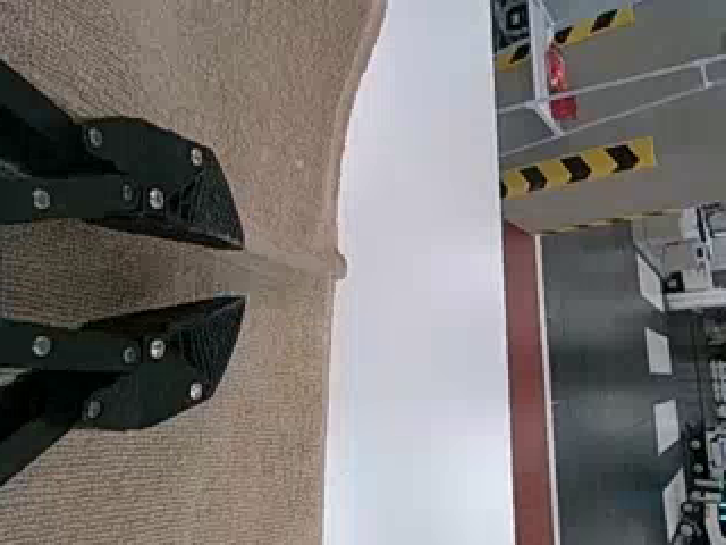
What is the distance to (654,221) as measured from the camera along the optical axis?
6.078 metres

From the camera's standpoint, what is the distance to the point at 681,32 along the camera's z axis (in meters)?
1.808

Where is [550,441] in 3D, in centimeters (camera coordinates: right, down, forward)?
(111.1, 100.5, 282.3)

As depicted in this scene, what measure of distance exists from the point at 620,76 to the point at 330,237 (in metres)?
2.139

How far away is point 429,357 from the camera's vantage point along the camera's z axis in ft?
1.228

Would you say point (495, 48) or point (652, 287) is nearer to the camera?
point (495, 48)

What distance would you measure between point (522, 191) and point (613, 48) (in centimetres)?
69.9

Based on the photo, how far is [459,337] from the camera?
0.410 meters

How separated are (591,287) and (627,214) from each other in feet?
5.522

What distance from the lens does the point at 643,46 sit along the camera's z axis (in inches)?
74.61

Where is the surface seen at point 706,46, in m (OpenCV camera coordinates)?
(1.309, -0.863, 1.740)

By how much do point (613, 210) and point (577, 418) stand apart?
1.649 m

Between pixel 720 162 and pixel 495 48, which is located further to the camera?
pixel 495 48

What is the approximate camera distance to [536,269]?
302.5cm

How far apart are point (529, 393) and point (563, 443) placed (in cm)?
66.0

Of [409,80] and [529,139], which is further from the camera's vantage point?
[529,139]

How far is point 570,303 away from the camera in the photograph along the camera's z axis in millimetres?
3532

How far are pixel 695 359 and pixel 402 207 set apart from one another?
11255mm

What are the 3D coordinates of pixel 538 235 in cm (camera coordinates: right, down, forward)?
(114.6, -24.3, 310.8)

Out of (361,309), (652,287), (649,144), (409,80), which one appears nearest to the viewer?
(361,309)

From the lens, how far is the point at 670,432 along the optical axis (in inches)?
240.84

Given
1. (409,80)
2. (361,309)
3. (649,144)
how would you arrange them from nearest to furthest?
(361,309)
(409,80)
(649,144)

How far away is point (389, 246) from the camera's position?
1.161 ft
